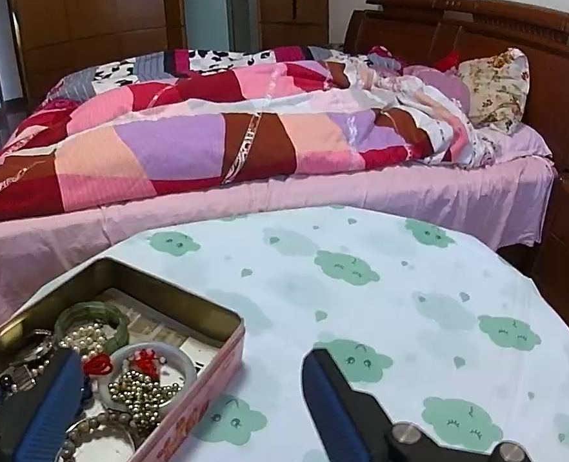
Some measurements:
The spot at (486,258) sits 0.43 meters from the camera.
The camera is separated from the tin located at (191,417) by 0.24 meters.
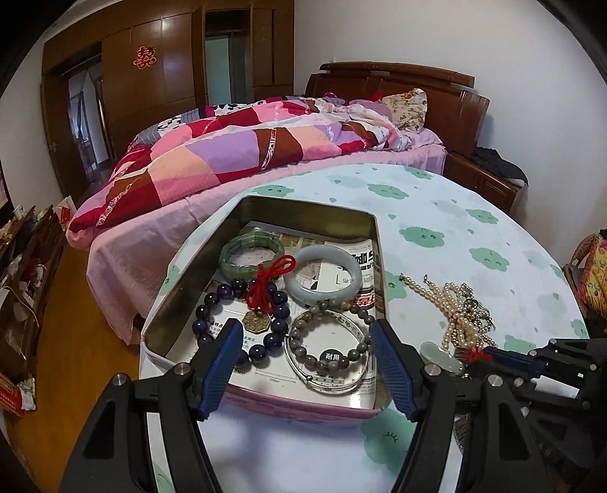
The patchwork quilt located at (247,148) sits 0.75 meters from the camera.
The camera is separated from the pink tin box located at (266,400) by 0.10 meters.
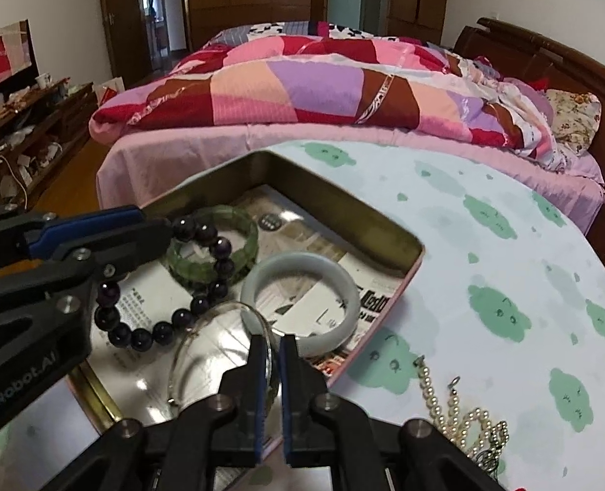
The spot at (75,431) sits 0.11 meters from the camera.
The camera is separated from the tin located at (396,233) by 0.19 meters.
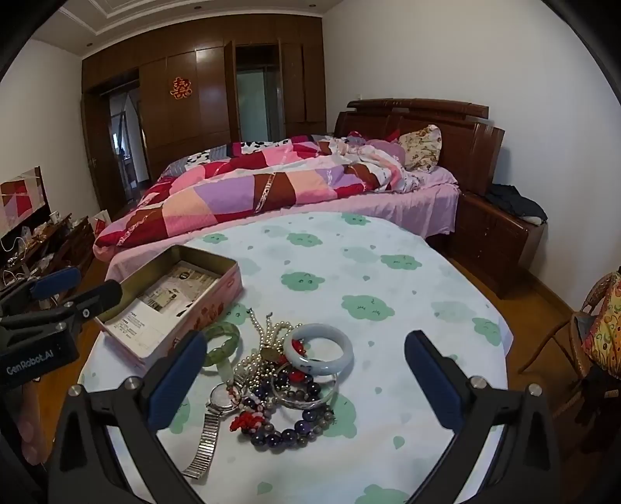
The spot at (271,292) sits 0.35 meters from the camera.
The camera is separated from the quilted bed located at (252,190) by 0.95 meters.
